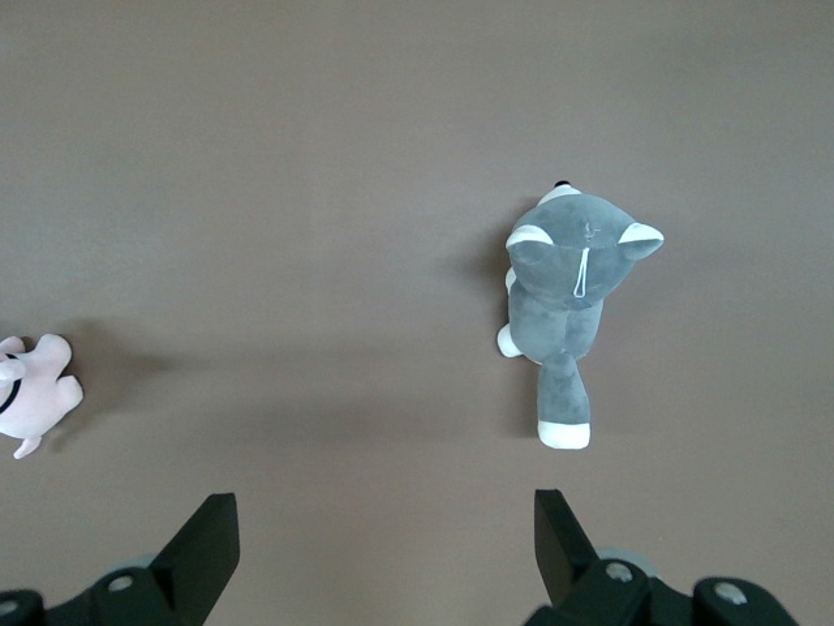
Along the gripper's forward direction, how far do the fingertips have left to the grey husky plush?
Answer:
The grey husky plush is 295mm ahead.
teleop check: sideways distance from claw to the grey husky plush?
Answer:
152mm to the right.
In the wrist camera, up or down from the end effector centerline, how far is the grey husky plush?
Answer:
Shift 86mm up to line up.
